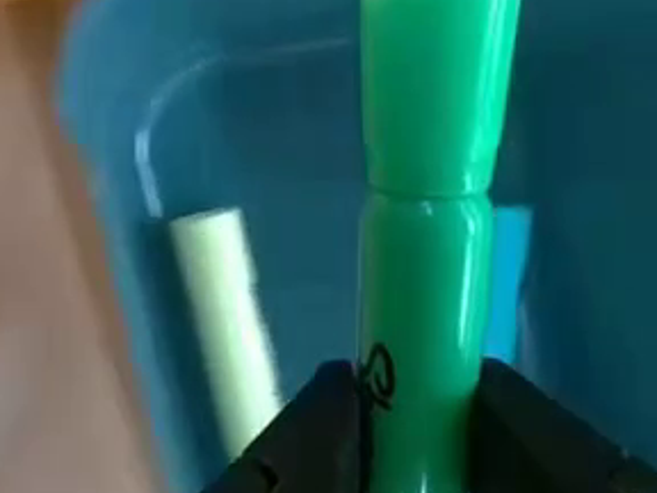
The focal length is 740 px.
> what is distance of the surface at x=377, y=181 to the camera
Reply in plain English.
In camera coordinates, the surface at x=377, y=181 has a depth of 0.09 meters.
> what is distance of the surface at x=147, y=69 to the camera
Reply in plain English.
In camera coordinates, the surface at x=147, y=69 has a depth of 0.19 meters.
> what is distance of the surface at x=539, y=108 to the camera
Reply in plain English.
In camera coordinates, the surface at x=539, y=108 has a depth of 0.22 meters.
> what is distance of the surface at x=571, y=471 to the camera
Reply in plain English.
In camera coordinates, the surface at x=571, y=471 has a depth of 0.07 meters.
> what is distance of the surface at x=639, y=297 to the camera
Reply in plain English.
In camera coordinates, the surface at x=639, y=297 has a depth of 0.21 meters.
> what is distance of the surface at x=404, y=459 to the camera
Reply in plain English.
In camera coordinates, the surface at x=404, y=459 has a depth of 0.09 meters.
